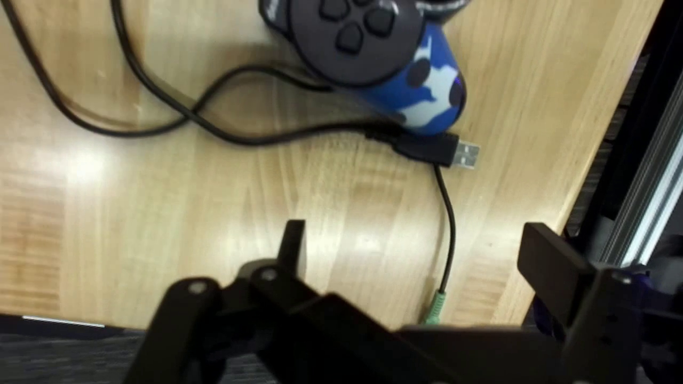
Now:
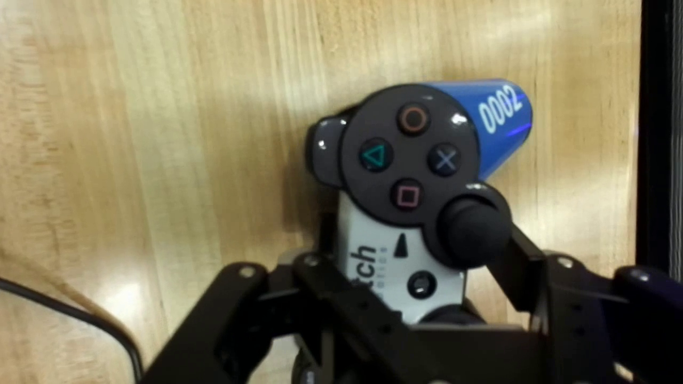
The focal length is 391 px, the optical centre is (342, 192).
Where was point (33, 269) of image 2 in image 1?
out of view
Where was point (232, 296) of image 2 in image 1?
on the gripper
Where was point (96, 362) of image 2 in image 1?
out of view
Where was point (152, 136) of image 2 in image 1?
out of view
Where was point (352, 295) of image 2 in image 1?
on the gripper
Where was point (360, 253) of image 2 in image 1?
out of view
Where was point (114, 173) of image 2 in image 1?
out of view
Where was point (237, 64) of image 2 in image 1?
out of view
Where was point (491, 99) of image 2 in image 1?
out of view
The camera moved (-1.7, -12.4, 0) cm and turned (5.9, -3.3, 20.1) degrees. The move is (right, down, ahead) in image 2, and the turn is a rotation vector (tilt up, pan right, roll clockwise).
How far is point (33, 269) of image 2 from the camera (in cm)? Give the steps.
In image 1: out of view, so can't triangulate
Depth ~ 16.0 cm
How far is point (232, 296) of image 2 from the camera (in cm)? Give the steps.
In image 1: it moves with the camera, so can't triangulate
Depth ~ 10.1 cm
